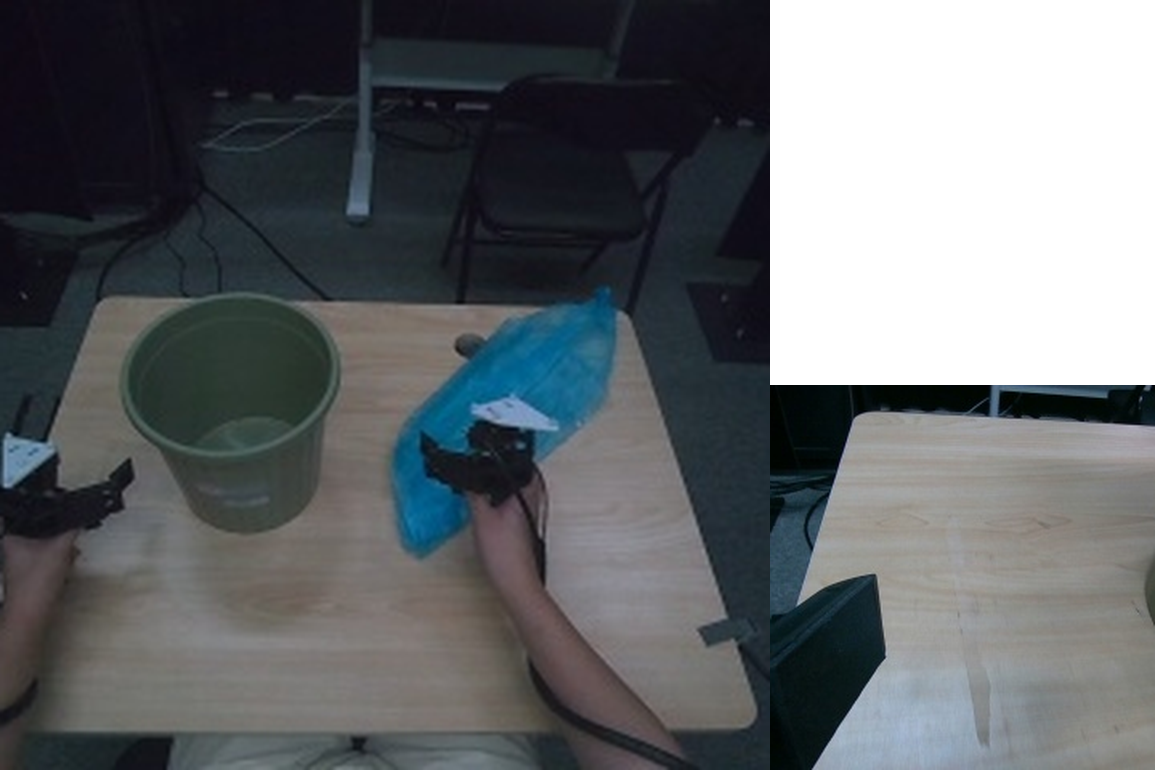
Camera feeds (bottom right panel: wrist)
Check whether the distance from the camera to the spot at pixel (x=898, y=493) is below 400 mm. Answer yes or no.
Yes.
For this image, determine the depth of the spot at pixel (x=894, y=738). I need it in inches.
~5.4 in.
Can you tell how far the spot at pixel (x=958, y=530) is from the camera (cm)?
~23.1 cm.
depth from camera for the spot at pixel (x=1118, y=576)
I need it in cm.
~20.1 cm.
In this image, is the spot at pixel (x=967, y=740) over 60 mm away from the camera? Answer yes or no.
Yes.
